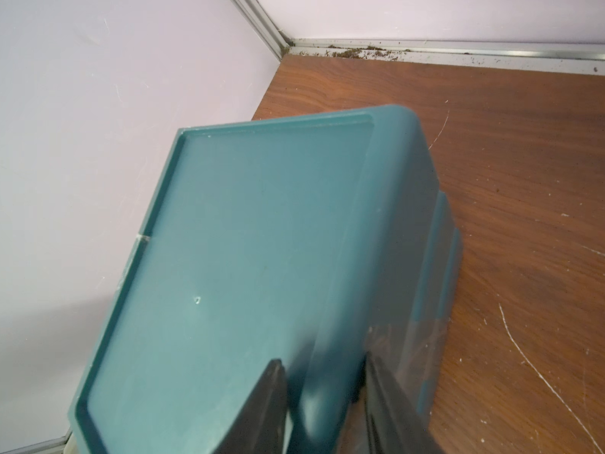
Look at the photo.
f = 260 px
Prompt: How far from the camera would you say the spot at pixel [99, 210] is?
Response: ~0.491 m.

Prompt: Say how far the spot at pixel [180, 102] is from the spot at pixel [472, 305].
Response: ~0.576 m.

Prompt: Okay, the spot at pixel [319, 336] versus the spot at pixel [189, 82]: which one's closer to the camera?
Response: The spot at pixel [319, 336].

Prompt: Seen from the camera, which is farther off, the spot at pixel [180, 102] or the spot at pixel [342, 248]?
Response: The spot at pixel [180, 102].

